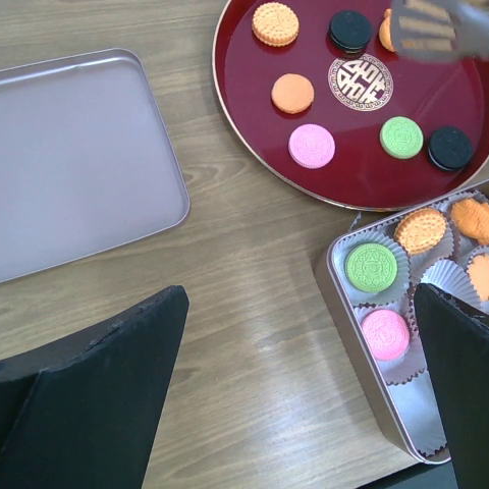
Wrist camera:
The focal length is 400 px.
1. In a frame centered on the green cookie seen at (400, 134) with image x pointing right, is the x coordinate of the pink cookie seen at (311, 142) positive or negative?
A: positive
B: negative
B: negative
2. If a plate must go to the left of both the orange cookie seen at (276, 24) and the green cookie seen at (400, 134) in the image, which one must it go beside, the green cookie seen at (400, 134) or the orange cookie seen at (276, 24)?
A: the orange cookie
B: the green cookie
A: the orange cookie
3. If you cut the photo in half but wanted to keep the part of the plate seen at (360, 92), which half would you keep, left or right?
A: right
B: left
A: right
